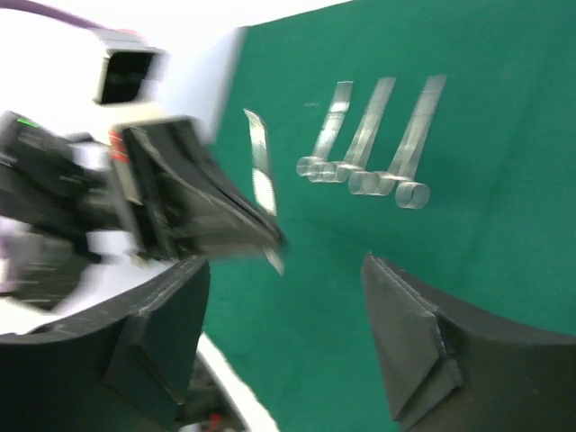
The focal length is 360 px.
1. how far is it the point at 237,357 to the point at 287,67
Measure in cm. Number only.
48.0
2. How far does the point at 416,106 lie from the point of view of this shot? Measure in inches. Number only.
14.9
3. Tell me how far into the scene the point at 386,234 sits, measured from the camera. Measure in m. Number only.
0.387
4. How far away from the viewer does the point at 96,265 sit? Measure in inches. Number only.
12.2
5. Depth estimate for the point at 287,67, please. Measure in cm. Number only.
57.3
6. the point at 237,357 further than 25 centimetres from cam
yes
